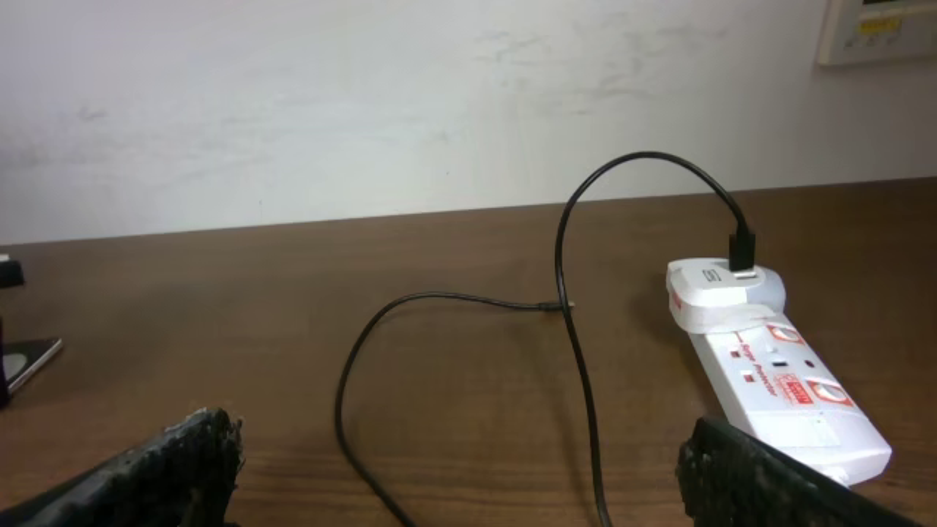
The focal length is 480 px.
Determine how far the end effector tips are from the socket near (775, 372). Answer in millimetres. around 279mm
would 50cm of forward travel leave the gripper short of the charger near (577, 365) no
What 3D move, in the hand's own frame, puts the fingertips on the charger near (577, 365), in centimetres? 8.3cm to the right, 14.7cm down, 22.1cm forward
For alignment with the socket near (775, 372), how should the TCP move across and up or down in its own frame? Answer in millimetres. 192mm to the right, 113mm down
